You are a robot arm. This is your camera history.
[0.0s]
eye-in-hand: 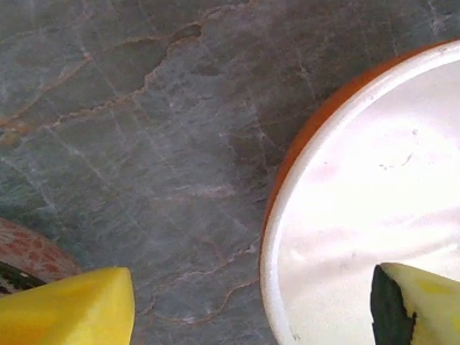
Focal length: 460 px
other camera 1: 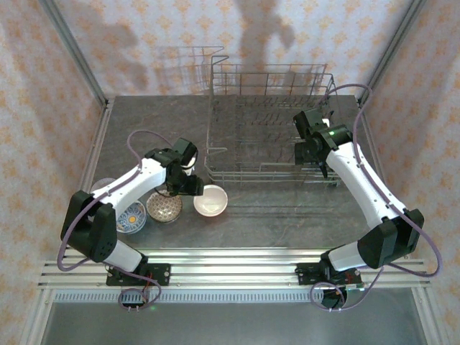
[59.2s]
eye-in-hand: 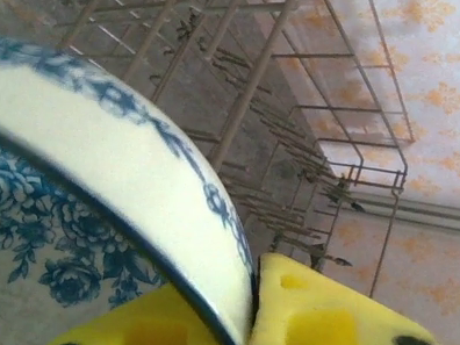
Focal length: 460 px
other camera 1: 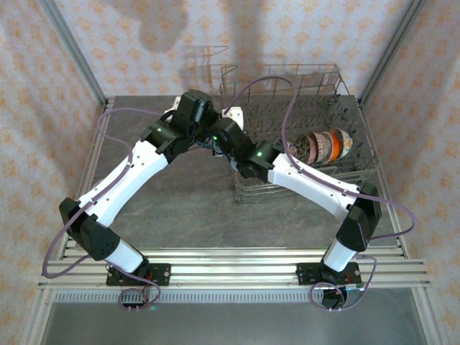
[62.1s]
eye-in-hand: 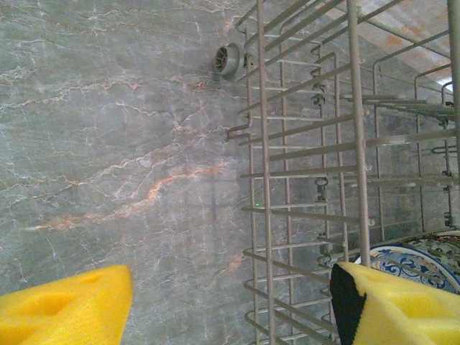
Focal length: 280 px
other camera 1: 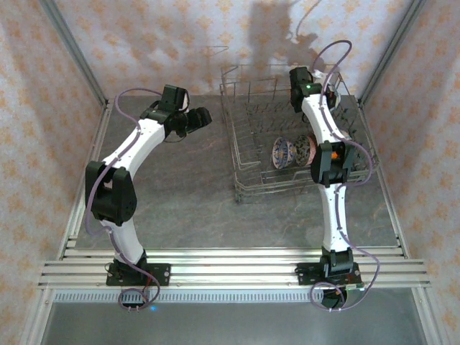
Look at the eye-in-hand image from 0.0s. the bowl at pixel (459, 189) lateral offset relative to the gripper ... right: 7.9 cm
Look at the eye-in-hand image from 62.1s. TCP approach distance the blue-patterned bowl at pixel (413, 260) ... 18.5 cm
